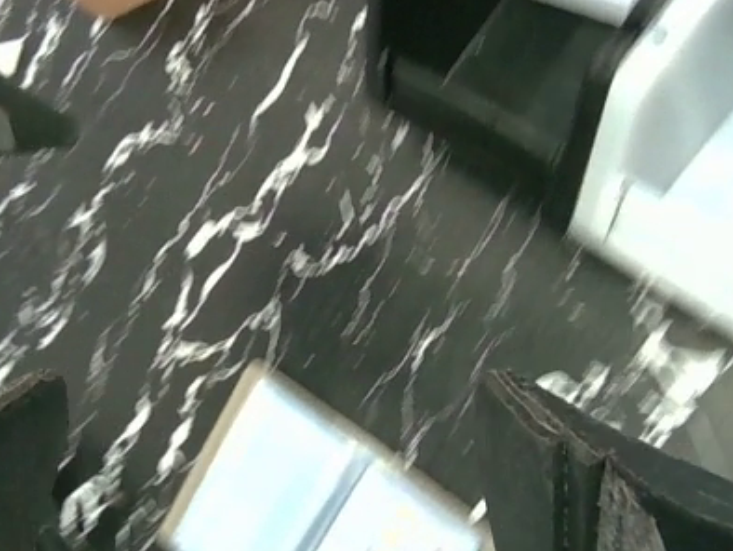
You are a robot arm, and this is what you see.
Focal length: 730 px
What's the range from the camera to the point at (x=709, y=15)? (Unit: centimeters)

about 24.0 cm

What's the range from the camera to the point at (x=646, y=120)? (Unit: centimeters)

about 24.8 cm

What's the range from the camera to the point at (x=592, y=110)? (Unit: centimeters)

about 25.2 cm

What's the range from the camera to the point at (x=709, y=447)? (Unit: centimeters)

about 26.7 cm

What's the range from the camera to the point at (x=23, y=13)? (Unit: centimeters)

about 59.1 cm

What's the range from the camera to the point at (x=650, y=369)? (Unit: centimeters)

about 28.4 cm

